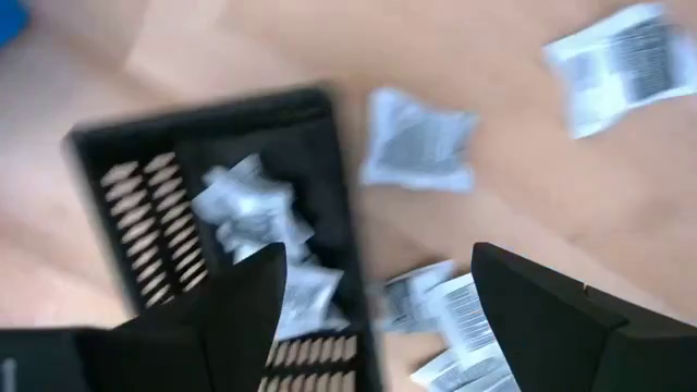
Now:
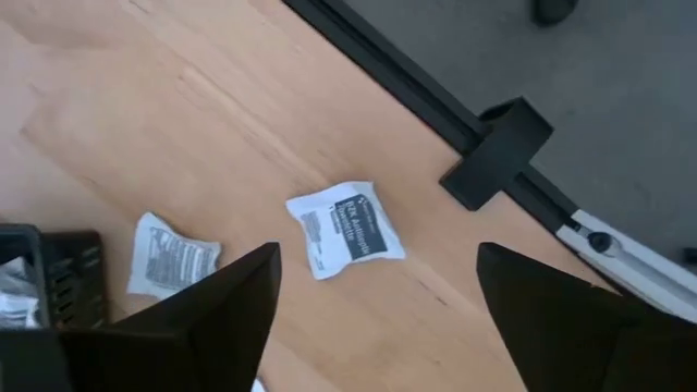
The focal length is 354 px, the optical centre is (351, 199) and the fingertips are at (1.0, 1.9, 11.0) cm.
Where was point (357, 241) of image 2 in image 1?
[641, 79]
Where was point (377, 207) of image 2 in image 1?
[673, 30]
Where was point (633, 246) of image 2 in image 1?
out of view
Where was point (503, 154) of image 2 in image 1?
out of view
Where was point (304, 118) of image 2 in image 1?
out of view
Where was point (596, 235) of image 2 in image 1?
out of view
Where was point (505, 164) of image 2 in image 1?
out of view
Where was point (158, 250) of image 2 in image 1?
[397, 130]
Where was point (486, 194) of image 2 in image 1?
out of view
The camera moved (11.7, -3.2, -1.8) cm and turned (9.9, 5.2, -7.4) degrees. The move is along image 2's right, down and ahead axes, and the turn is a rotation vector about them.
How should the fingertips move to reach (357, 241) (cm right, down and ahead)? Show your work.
Same point in image 1: (641, 79)
Lens distortion: small
Without the rotation = (641, 79) rotated by (-9.9, -5.2, 7.4) degrees = (591, 182)
Disparity in x = 591 - 357 = 234 px
Pixels from centre = 591 - 351 = 240 px
Depth = (focal length * move right - pixels from centre * move ahead) / disparity = (354 * 11.7 - 240 * (-1.8)) / 234 = (4141.8 - (-432)) / 234 = 4573.8 / 234 = 19.5 cm
Right of the camera = (x - centre x) * depth / focal length = (357 - 351) * 19.5 / 354 = 0.3 cm
Down from the camera = (y - centre y) * depth / focal length = (241 - 199) * 19.5 / 354 = 2.3 cm
From the fingertips = (right, down, depth) - fingertips = (0.3, 2.3, 19.5) - (1.0, 1.9, 11.0) = (-0.7, 0.4, 8.5) cm
Would closing now pinch that exact spot? no
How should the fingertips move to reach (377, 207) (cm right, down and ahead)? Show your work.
Same point in image 1: (673, 30)
Lens distortion: small
Without the rotation = (673, 30) rotated by (-9.9, -5.2, 7.4) degrees = (617, 144)
Disparity in x = 617 - 377 = 240 px
Pixels from centre = 617 - 351 = 266 px
Depth = (focal length * move right - pixels from centre * move ahead) / disparity = (354 * 11.7 - 266 * (-1.8)) / 240 = (4141.8 - (-478.8)) / 240 = 4620.6 / 240 = 19.3 cm
Right of the camera = (x - centre x) * depth / focal length = (377 - 351) * 19.3 / 354 = 1.4 cm
Down from the camera = (y - centre y) * depth / focal length = (207 - 199) * 19.3 / 354 = 0.4 cm
From the fingertips = (right, down, depth) - fingertips = (1.4, 0.4, 19.3) - (1.0, 1.9, 11.0) = (0.4, -1.5, 8.3) cm
Would closing now pinch that exact spot? no
